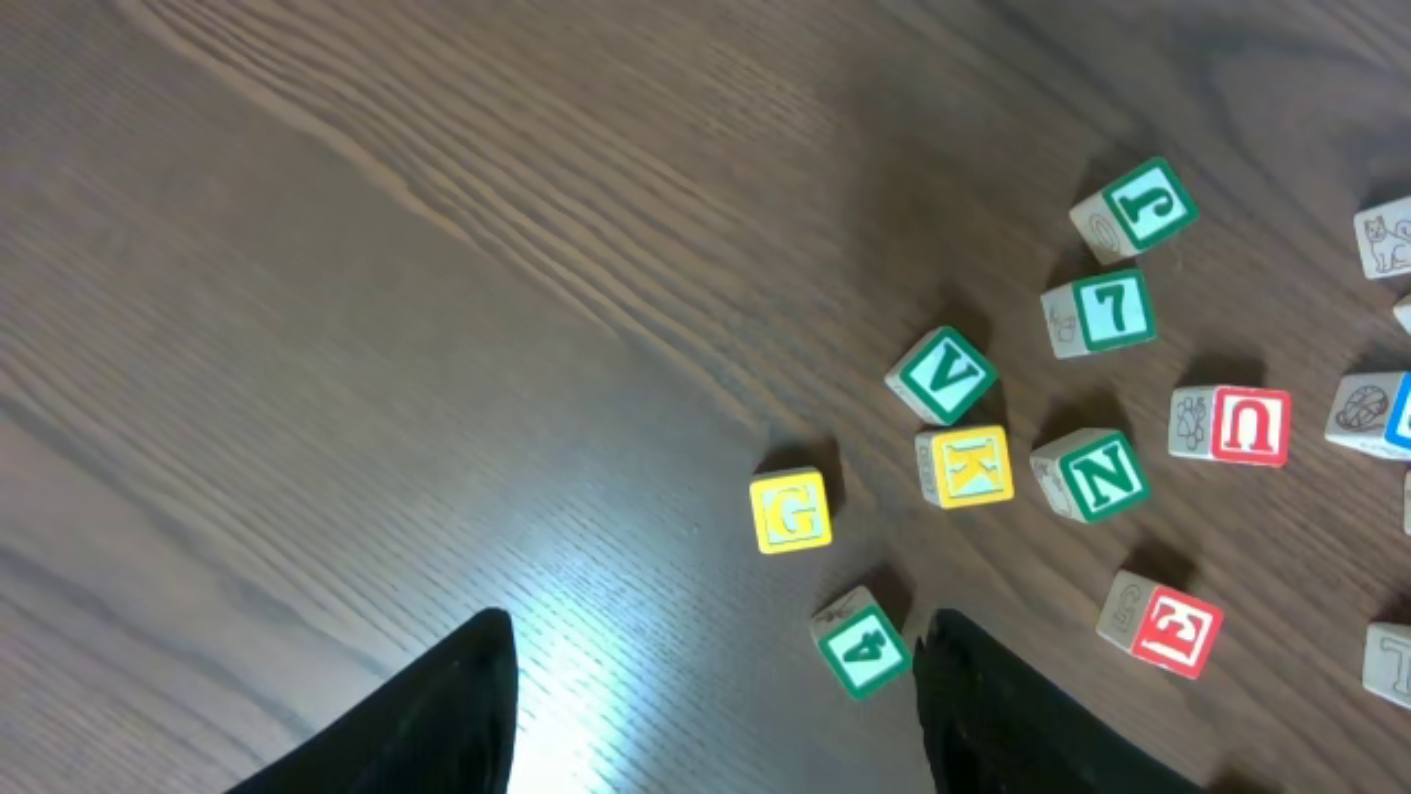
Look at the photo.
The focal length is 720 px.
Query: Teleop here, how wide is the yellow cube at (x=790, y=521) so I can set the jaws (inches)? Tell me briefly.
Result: The yellow cube at (x=790, y=521) is roughly 1.1 in across.
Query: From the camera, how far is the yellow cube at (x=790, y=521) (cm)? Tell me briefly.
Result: The depth of the yellow cube at (x=790, y=521) is 29.3 cm.
